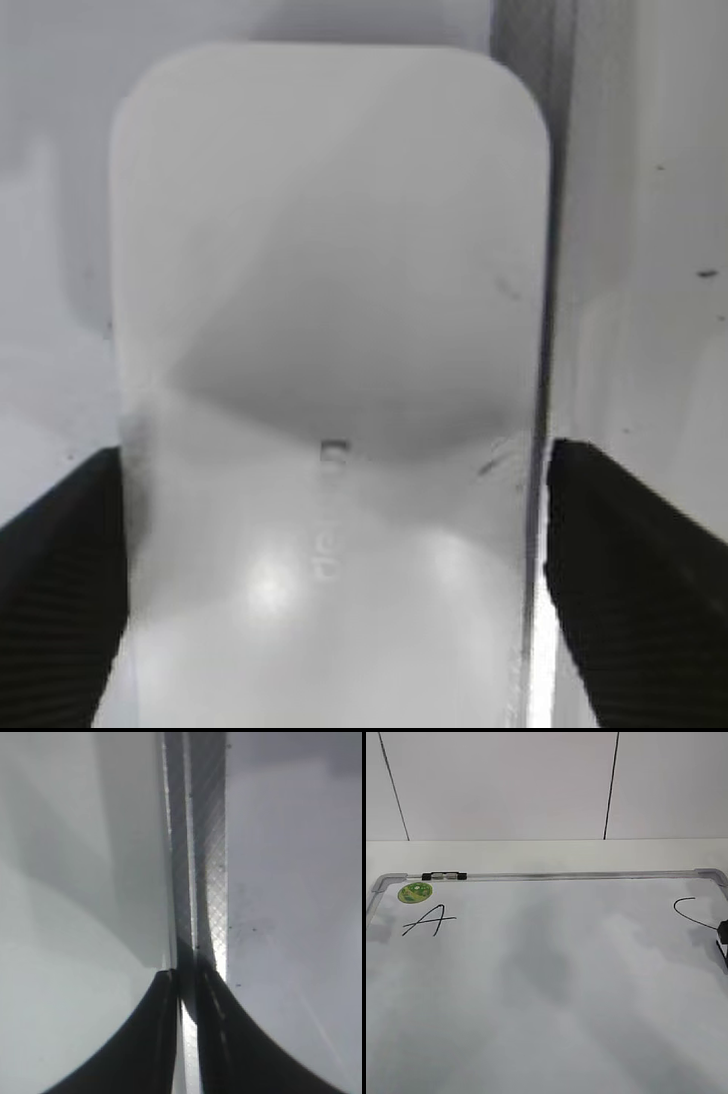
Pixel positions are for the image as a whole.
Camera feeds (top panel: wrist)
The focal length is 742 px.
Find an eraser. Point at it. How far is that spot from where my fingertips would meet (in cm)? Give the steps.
Where the fingertips would meet: at (342, 492), depth ≈ 12.1 cm
Eraser: at (329, 273), depth ≈ 10.4 cm
Ahead = object depth - fingertip depth = 10.4 - 12.1 = -1.7 cm
Right of the fingertips ≈ -0.2 cm
Down from the fingertips ≈ -3.4 cm
Straight-line distance = sqrt(ahead^2 + right^2 + down^2) = sqrt((-1.7)^2 + (-0.2)^2 + (-3.4)^2) = 3.8 cm
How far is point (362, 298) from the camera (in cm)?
10.5
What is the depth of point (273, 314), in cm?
10.5
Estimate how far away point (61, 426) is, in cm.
14.1
